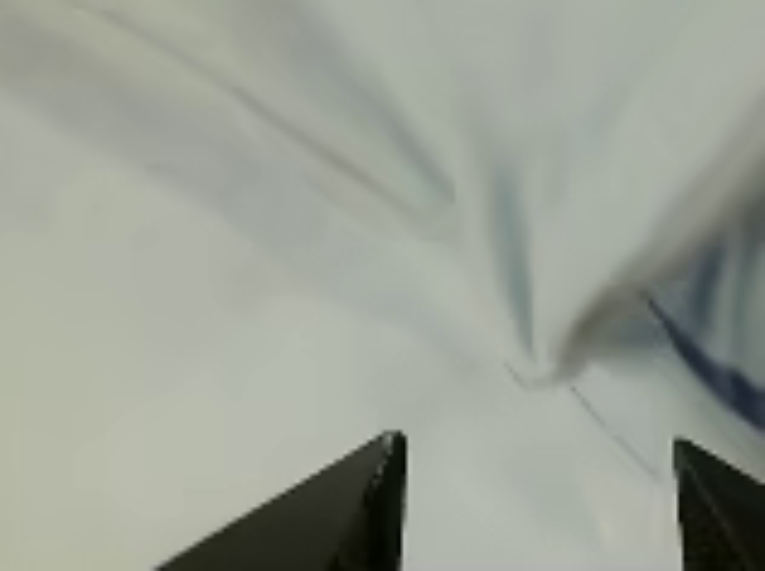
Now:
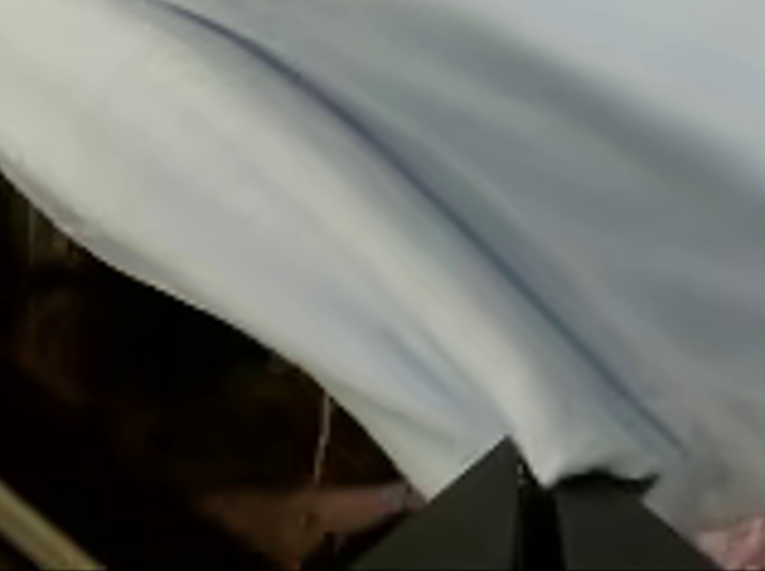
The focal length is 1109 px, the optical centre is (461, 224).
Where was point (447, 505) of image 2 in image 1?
on the gripper
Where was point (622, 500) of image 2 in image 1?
on the gripper
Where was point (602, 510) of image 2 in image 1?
on the gripper
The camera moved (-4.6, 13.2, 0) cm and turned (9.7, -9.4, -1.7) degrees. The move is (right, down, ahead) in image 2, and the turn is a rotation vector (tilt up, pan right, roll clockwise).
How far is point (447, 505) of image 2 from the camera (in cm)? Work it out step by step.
Match in image 1: it moves with the camera, so can't triangulate
Estimated depth ≈ 13.1 cm
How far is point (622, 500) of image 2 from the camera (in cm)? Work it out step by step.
Match in image 1: it moves with the camera, so can't triangulate
Estimated depth ≈ 13.3 cm
